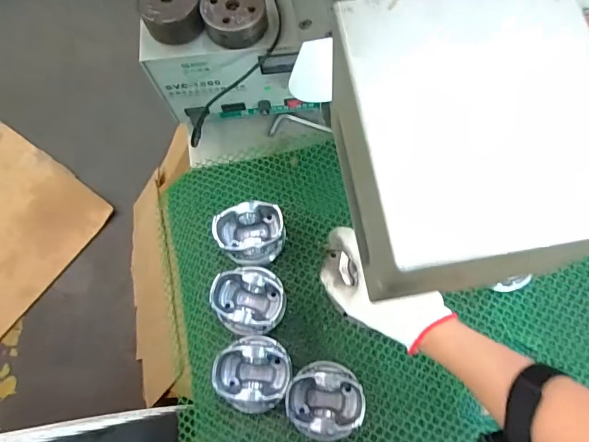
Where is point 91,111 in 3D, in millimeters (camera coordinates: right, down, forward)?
(-684, -367, 1505)

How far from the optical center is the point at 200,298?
1.803ft

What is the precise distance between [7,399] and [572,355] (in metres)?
1.40

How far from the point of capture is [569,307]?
0.52m

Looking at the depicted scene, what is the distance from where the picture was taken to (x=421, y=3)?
0.18 m

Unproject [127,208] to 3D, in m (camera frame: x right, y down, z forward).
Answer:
(-0.539, -0.039, 1.435)

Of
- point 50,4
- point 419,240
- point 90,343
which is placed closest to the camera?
point 419,240

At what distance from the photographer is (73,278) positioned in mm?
1332

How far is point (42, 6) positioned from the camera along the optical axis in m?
1.91

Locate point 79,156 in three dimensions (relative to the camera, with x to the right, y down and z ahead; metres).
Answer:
(-0.736, -0.218, 1.527)

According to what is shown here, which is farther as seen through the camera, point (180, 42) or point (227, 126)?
point (227, 126)

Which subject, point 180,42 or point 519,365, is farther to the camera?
point 180,42

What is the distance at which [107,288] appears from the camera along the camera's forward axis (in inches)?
52.98

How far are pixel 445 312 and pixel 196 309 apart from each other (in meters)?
0.29

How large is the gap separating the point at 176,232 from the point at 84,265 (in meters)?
0.90

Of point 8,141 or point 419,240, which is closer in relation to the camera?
point 419,240

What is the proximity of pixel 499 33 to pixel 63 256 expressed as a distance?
4.957ft

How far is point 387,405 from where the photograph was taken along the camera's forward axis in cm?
49.0

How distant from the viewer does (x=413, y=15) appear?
0.17 m

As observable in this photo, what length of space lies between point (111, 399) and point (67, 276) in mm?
388

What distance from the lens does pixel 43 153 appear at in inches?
60.99

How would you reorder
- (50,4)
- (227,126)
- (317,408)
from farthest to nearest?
(50,4)
(227,126)
(317,408)

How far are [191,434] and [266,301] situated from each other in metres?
0.17
